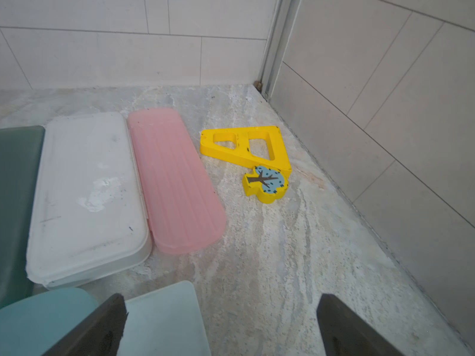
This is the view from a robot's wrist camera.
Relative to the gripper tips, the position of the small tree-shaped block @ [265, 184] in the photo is higher.
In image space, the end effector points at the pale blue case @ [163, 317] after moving down.
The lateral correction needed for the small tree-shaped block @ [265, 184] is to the right.
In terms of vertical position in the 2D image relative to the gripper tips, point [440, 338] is further down.
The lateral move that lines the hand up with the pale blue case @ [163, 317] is 4 cm left.
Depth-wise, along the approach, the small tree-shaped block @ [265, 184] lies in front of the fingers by 16 cm.
